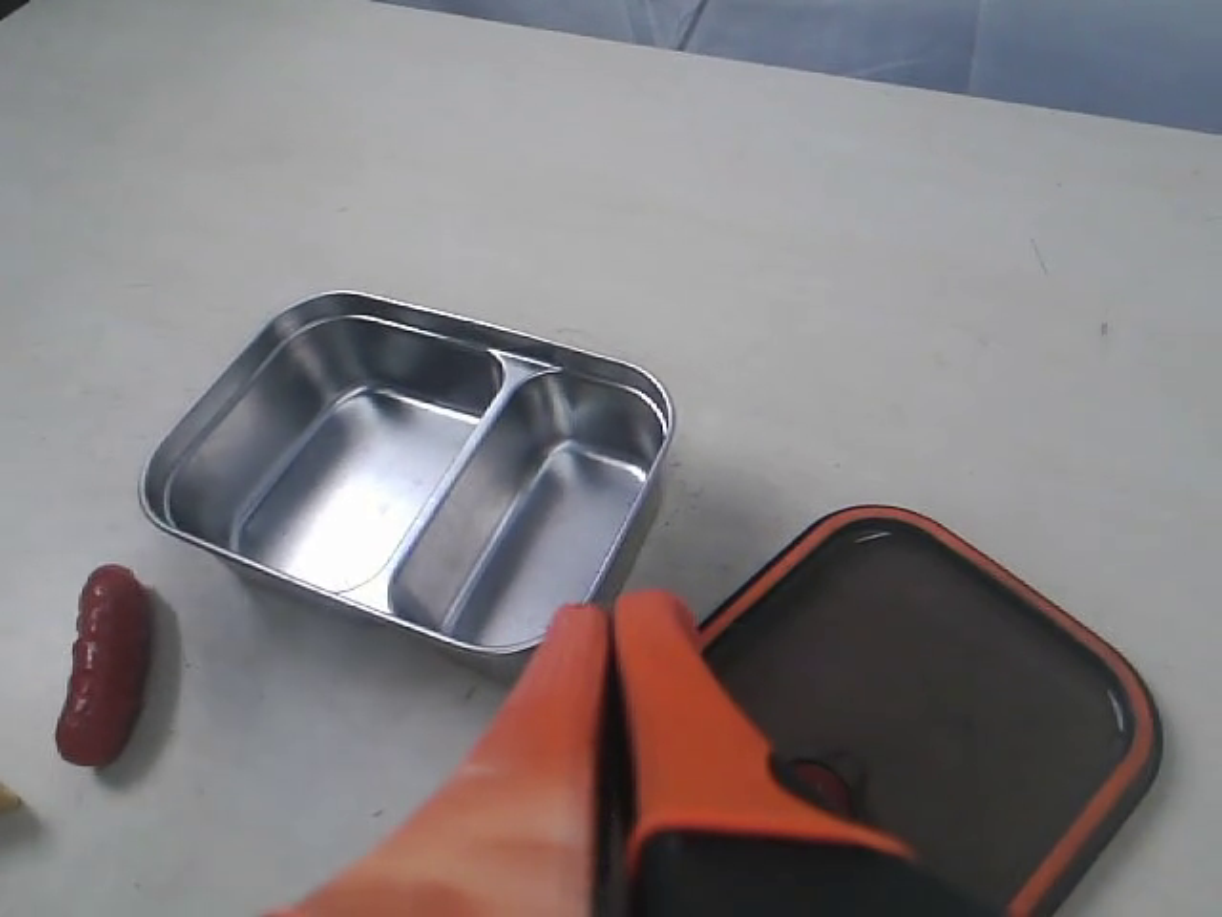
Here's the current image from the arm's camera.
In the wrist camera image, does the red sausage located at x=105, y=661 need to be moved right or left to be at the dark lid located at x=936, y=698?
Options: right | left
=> right
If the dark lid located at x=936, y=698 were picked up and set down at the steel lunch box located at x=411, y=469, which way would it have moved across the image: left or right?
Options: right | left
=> left
